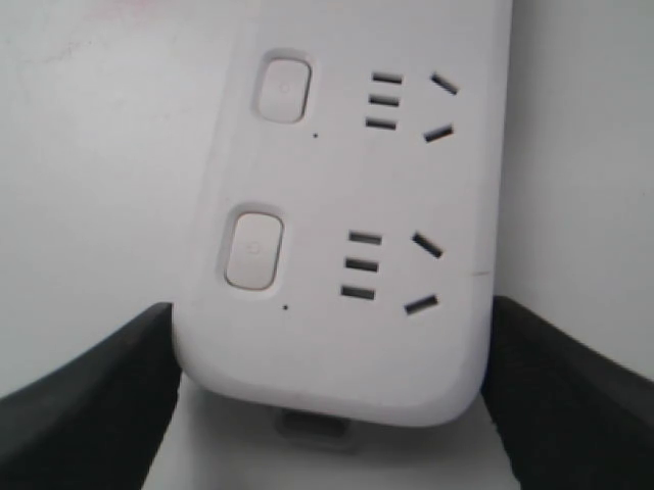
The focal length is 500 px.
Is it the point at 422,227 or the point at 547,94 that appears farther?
the point at 547,94

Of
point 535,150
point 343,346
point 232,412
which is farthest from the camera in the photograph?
point 535,150

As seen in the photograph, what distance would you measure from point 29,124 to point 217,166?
76 millimetres

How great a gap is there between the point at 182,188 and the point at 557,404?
11.1cm

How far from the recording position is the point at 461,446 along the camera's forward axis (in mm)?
131

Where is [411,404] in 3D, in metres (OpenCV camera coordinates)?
(0.018, 0.038, 0.104)

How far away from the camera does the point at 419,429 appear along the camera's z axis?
132 mm

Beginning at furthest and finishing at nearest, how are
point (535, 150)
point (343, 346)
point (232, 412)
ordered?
point (535, 150), point (232, 412), point (343, 346)

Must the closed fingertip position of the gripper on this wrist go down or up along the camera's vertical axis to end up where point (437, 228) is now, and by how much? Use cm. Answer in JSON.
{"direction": "up", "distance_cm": 3.1}

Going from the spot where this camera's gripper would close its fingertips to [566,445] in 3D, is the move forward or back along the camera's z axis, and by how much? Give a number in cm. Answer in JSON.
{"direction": "back", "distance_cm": 3.3}

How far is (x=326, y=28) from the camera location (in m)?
0.131

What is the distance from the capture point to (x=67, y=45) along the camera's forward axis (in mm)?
163

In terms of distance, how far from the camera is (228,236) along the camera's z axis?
0.375ft

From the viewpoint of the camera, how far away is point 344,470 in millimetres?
129

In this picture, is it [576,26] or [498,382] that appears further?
[576,26]

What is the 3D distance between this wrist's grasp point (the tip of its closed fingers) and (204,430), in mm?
42

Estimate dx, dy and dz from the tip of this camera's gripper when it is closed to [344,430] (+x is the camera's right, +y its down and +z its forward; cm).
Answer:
(0.3, 2.1, 0.8)

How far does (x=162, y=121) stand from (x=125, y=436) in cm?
9.5

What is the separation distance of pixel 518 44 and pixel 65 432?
160mm

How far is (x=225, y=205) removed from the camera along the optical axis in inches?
4.59

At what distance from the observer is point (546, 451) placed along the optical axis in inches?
3.69

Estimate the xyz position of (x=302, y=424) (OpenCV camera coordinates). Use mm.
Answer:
(-6, 51, 127)

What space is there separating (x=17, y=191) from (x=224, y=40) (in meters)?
0.078

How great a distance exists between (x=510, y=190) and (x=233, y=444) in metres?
0.105

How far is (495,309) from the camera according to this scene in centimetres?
11.5

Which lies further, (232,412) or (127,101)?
(127,101)

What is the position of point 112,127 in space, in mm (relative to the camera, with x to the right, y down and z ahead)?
(-65, -29, 155)
